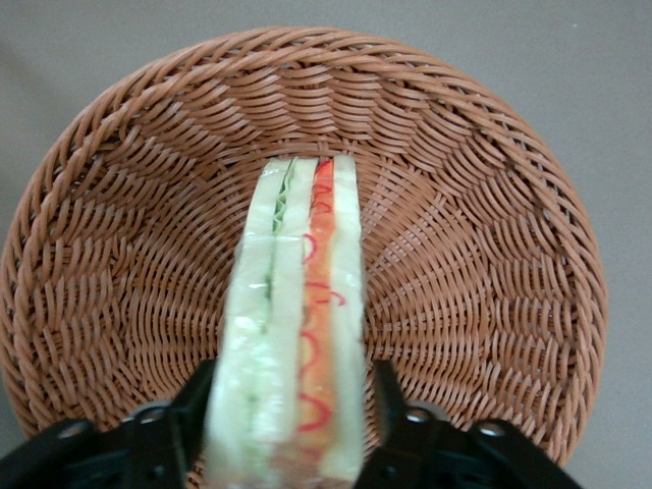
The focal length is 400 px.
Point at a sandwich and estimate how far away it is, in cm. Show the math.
Location: (294, 326)
Edges: (224, 321), (362, 321)
Span in the image = 362 - 224 = 138 px
True span ~ 4.8 cm
Depth = focal length * true span / span in the image = 400 * 4.8 / 138 = 13.9 cm
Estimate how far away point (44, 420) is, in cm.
19.8
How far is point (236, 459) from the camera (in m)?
0.118
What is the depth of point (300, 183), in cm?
18.6
